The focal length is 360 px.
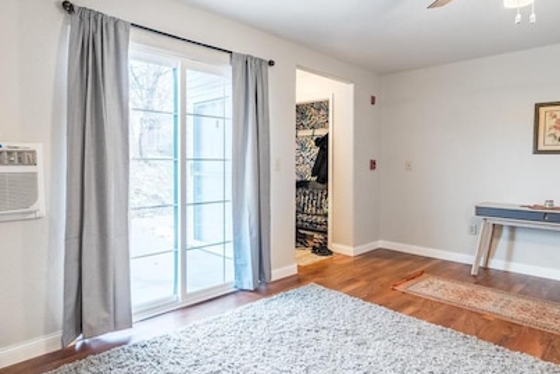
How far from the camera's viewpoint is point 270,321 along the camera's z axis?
2711 mm

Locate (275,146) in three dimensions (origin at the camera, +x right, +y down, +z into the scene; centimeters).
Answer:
(-6, -42, 368)

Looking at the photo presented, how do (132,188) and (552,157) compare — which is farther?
(552,157)

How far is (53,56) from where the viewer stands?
6.91 feet

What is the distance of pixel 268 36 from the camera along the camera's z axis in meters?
3.50

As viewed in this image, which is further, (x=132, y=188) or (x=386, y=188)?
(x=386, y=188)

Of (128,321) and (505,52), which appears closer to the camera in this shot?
(128,321)

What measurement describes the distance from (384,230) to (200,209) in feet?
10.2

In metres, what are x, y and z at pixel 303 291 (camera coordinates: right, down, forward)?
(0.20, 0.95, 3.36)

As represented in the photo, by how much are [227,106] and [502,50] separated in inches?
124

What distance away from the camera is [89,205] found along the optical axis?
2.21m

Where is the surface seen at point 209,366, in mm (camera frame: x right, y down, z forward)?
(-419, 1032, 2085)

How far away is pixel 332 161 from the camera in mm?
4973

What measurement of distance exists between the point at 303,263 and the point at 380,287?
1.02 metres

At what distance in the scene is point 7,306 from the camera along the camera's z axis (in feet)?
6.57

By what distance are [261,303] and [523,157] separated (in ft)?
10.9

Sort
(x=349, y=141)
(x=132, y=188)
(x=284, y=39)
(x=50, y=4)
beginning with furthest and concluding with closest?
(x=349, y=141)
(x=284, y=39)
(x=132, y=188)
(x=50, y=4)

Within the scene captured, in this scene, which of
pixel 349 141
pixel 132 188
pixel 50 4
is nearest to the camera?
pixel 50 4

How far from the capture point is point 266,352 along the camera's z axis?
7.46 feet

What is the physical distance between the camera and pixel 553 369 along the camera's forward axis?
2.26 m

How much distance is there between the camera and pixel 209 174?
316cm

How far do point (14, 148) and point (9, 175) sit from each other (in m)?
0.16

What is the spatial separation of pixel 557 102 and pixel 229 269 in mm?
3775
